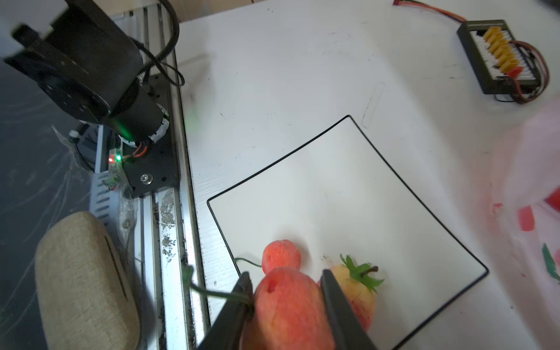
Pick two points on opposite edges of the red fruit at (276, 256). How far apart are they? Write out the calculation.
Actual size ~ 3.8 cm
Edge pixels: (262, 258), (300, 253)
Apparent size = sqrt((300 - 262)**2 + (258 - 253)**2) = 38 px
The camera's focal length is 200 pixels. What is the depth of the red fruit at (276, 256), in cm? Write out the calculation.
Depth = focal length * actual size / apparent size = 200 * 3.8 / 38 = 20.0 cm
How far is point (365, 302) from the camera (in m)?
0.162
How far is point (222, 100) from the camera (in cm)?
32.4
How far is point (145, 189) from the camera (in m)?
0.257
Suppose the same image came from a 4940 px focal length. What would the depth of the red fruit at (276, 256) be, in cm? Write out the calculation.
Depth = focal length * actual size / apparent size = 4940 * 3.8 / 38 = 494.0 cm
